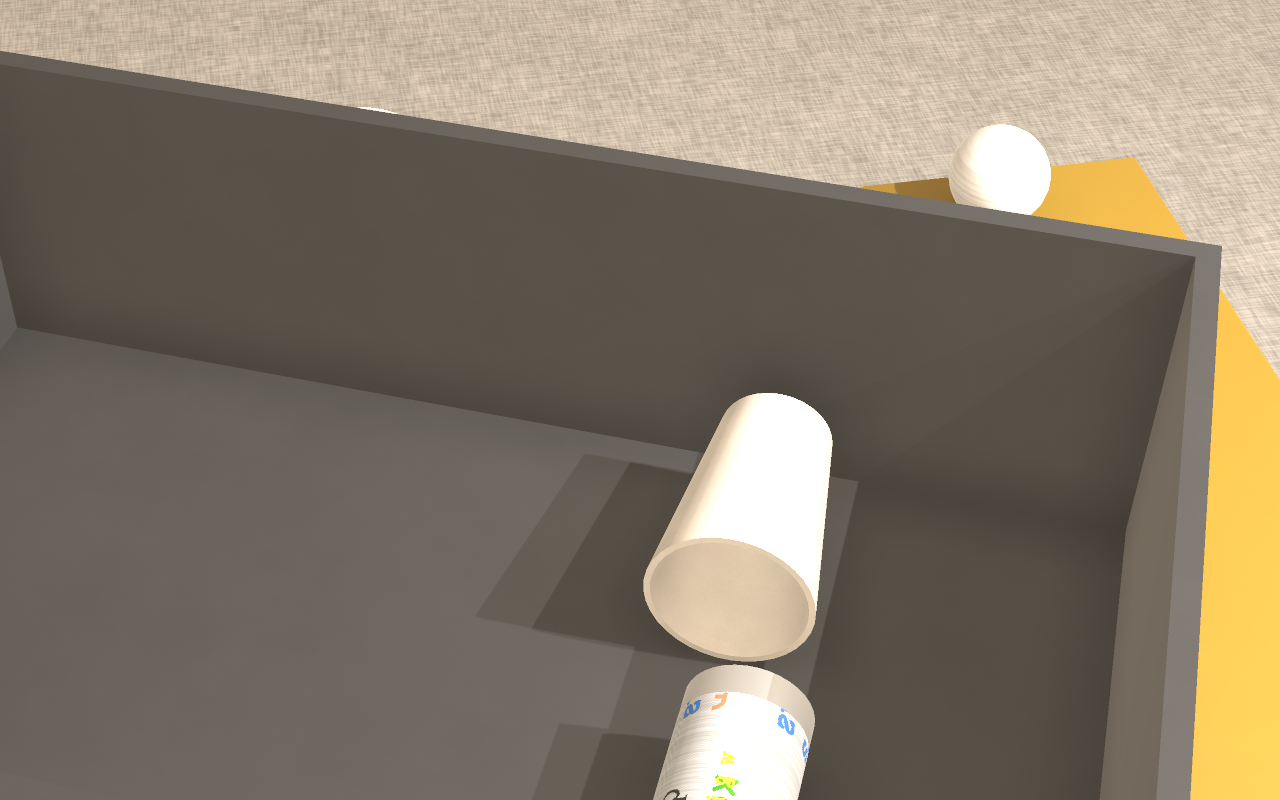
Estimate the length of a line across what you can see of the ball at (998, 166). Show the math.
True span ≈ 5.6 cm
Edges: (951, 159), (1050, 175)
Apparent span = √((1050 − 951)² + (175 − 159)²) = 100 px
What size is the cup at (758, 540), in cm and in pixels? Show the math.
True span ≈ 12.3 cm
Edges: (703, 652), (820, 417)
Apparent span = √((820 − 703)² + (652 − 417)²) = 263 px
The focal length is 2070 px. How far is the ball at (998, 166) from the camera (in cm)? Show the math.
Distance = focal length × true span / apparent span = 2070 × 5.6 / 100 = 115.9 cm
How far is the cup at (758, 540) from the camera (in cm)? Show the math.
Distance = focal length × true span / apparent span = 2070 × 12.3 / 263 = 96.8 cm
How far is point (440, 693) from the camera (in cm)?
91.1
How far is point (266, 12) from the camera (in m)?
2.748
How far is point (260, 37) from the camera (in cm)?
270.2
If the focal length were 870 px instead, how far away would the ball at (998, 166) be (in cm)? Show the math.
Distance = focal length × true span / apparent span = 870 × 5.6 / 100 = 48.7 cm
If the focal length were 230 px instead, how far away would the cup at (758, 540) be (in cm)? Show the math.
Distance = focal length × true span / apparent span = 230 × 12.3 / 263 = 10.8 cm
